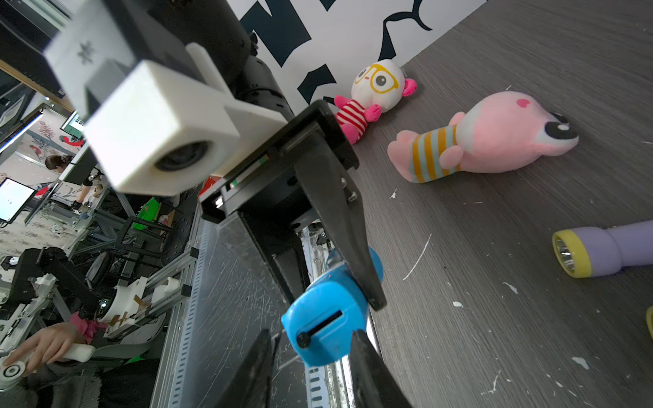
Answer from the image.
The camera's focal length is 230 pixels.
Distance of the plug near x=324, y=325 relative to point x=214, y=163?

~8.1 cm

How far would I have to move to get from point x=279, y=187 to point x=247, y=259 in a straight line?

~4.3 cm

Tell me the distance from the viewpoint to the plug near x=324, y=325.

~10.3 cm

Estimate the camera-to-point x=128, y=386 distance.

~69.1 cm

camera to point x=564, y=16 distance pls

~41.1 cm

